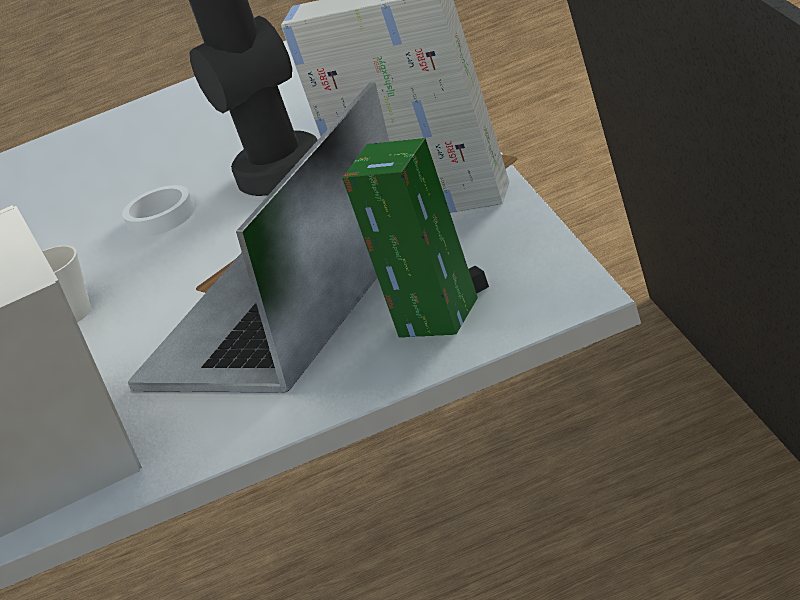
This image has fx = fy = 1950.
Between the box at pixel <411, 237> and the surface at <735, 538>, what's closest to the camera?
The box at pixel <411, 237>.
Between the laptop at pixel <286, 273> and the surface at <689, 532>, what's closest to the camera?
The laptop at pixel <286, 273>.
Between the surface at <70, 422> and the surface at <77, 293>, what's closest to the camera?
The surface at <70, 422>.
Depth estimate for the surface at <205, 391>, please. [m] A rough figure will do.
Roughly 2.2 m.
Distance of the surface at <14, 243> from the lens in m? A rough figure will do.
Roughly 2.1 m.
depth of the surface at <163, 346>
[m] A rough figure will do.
Roughly 2.3 m.
